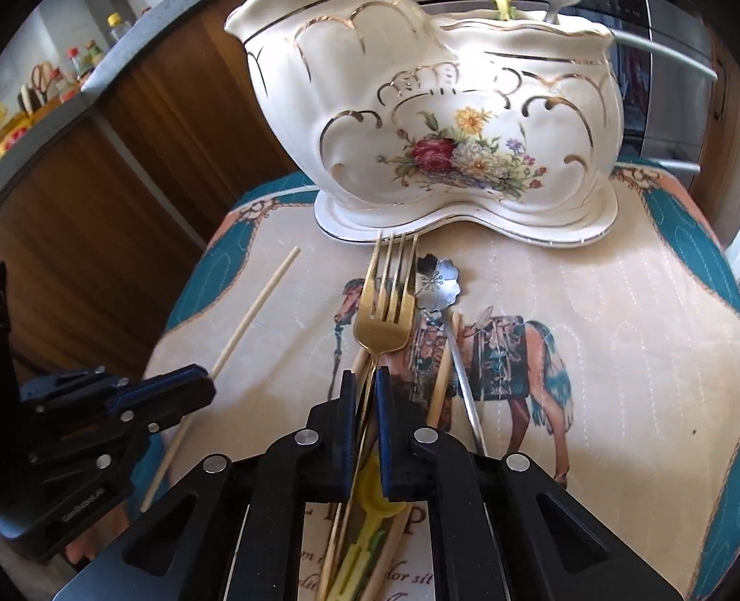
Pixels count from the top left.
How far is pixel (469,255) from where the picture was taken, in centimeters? 15.4 centimeters
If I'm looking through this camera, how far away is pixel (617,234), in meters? 0.127 meters
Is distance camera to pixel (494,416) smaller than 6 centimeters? nope
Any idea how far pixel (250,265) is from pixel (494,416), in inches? 7.3 inches
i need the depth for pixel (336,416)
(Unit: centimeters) 9.2 centimeters
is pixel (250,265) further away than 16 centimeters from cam yep
